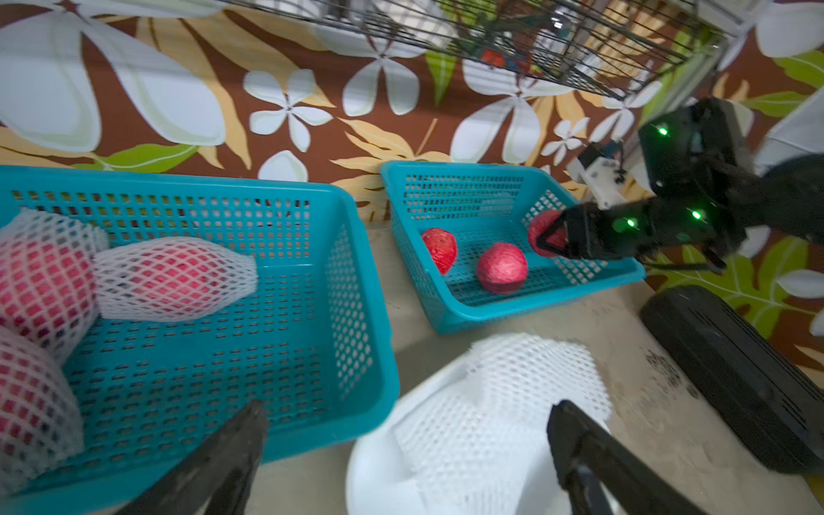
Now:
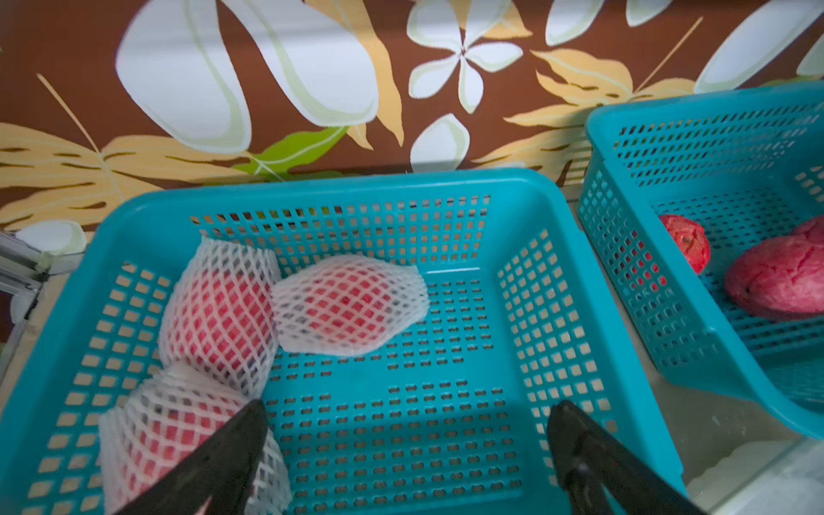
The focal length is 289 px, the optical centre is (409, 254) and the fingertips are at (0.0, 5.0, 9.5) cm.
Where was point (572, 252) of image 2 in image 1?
[355, 240]
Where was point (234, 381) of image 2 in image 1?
[34, 339]
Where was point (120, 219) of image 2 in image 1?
out of view
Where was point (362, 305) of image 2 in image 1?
[187, 277]
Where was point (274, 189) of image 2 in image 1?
[112, 175]
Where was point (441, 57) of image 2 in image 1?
[273, 109]
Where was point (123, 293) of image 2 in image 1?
out of view
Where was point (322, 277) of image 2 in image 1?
[151, 251]
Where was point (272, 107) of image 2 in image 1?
[125, 120]
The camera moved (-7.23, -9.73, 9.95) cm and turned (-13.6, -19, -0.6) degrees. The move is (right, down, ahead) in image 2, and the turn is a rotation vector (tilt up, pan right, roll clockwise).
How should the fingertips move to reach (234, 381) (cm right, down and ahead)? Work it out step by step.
In image 1: (34, 339)
Lens distortion: small
Without the rotation = (34, 339) rotated by (13.6, 19, 0.6) degrees = (225, 253)
Disparity in y = 253 - 381 = -128 px
Pixels from centre = 253 - 254 = -1 px
Depth = (focal length * move down - pixels from centre * move ahead) / disparity = (289 * (-9.73) - (-1) * 9.95) / (-128) = (-2811.97 - (-9.95)) / (-128) = -2802.02 / (-128) = 21.9 cm
Right of the camera: about -13.3 cm
Down from the camera: about 9.0 cm
From the fingertips = (right, down, depth) - fingertips = (-13.3, 9.0, 21.9) - (0.0, 5.0, 9.5) = (-13.3, 4.0, 12.4) cm
Would the fingertips close on that exact spot? no
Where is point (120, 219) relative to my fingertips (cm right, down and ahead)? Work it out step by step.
In image 1: out of view, so can't triangulate
Depth by eye: about 21.6 cm
Right of the camera: about -21.7 cm
Down from the camera: about -2.5 cm
From the fingertips = (right, down, depth) - fingertips = (-21.7, -2.5, 21.6) - (0.0, 5.0, 9.5) = (-21.7, -7.5, 12.1) cm
Would the fingertips close on that exact spot? no
